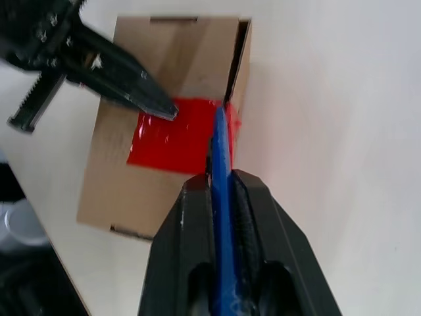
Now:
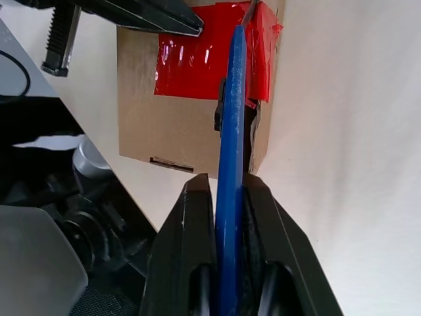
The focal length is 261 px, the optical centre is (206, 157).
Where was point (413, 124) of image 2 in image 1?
[338, 213]
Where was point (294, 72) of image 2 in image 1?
[244, 161]
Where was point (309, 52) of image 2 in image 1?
[257, 147]
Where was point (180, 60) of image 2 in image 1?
[156, 137]
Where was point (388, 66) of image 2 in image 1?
[316, 165]
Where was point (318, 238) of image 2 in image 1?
out of view
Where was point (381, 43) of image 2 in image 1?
[310, 147]
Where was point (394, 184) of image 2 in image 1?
[329, 266]
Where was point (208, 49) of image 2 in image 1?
[182, 132]
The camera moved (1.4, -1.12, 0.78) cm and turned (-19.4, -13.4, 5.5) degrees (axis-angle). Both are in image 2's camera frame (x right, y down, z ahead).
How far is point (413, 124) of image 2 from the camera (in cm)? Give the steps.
In image 1: (338, 213)
Lens distortion: small
Without the rotation = (338, 213) rotated by (19.4, 13.4, -5.5) degrees = (427, 107)
Shift in y = 107 − 124 = -17 px
Pixels from centre = 107 − 157 = -50 px
Depth = (focal length × move down − pixels from centre × move ahead) / shift = (261 × (-1.12) − (-50) × 0.78) / (-17) = (-292.32 − (-39)) / (-17) = -253.32 / (-17) = 14.9 cm
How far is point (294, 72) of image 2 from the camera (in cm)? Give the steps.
In image 1: (244, 161)
Lens distortion: small
Without the rotation = (244, 161) rotated by (19.4, 13.4, -5.5) degrees = (310, 59)
Shift in x = 310 − 294 = 16 px
Pixels from centre = 310 − 206 = 104 px
Depth = (focal length × move right − pixels from centre × move ahead) / shift = (261 × 1.4 − 104 × 0.78) / 16 = (365.4 − 81.12) / 16 = 284.28 / 16 = 17.8 cm
